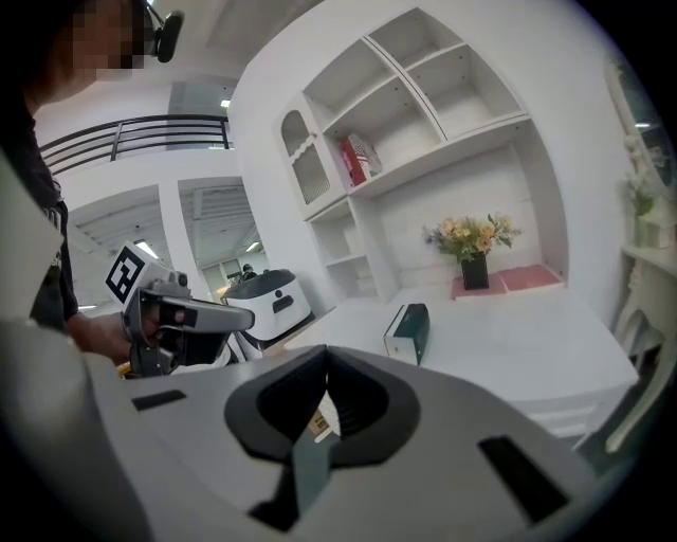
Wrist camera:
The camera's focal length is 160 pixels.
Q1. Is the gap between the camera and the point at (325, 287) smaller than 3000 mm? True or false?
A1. true

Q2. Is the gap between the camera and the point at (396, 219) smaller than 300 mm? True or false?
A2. false

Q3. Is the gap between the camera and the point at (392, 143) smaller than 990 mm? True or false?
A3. true

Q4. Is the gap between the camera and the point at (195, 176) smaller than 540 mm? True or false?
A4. false

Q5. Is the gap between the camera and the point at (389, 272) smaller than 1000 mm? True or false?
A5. true

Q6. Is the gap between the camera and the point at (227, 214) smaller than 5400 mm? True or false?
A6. true

